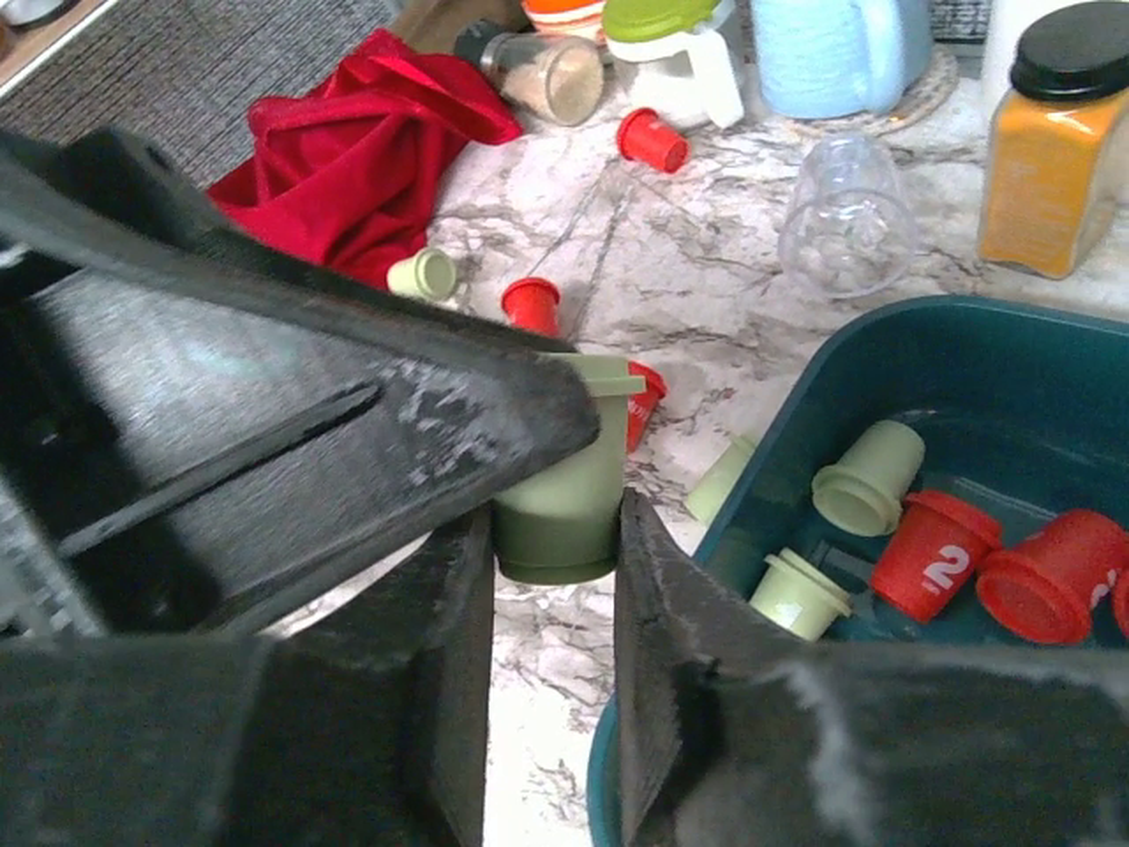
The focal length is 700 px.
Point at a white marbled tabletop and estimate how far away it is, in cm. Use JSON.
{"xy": [708, 267], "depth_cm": 40.7}
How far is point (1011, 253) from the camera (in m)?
0.322
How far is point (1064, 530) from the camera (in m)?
0.238
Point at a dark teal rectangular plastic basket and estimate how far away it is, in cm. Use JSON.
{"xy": [986, 353], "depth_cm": 26.9}
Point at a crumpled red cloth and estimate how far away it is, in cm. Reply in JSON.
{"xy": [380, 161], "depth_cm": 50.5}
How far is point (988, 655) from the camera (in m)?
0.033
